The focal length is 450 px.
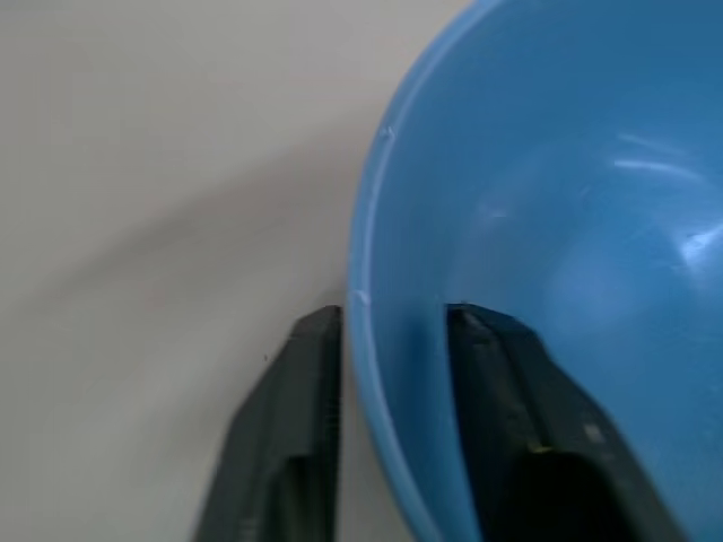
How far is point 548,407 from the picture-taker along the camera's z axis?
64 mm

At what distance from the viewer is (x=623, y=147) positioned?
0.387 feet

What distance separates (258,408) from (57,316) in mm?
73

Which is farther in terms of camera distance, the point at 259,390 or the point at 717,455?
the point at 717,455

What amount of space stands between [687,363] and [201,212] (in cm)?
13.5

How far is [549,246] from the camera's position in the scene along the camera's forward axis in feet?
0.380

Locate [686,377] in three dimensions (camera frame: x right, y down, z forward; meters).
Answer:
(0.086, 0.028, 0.114)

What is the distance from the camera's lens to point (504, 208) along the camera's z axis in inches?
4.46

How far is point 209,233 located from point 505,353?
0.085m

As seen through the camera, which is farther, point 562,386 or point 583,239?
point 583,239

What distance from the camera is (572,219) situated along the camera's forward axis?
118mm

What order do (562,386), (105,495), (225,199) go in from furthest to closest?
(225,199)
(105,495)
(562,386)

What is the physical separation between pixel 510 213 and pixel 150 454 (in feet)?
0.339

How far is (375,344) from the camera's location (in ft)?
0.240

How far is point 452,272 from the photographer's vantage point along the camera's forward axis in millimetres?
107

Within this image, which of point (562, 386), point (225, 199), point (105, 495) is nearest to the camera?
point (562, 386)

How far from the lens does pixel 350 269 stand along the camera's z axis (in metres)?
0.071

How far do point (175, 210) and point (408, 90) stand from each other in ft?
0.254

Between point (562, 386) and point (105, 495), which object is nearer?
point (562, 386)

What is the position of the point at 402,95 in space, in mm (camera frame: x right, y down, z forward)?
(8, -29, 73)

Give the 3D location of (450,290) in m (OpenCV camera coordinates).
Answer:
(0.023, 0.005, 0.106)

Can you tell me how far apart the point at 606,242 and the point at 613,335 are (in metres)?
0.025

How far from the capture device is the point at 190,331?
0.367 feet
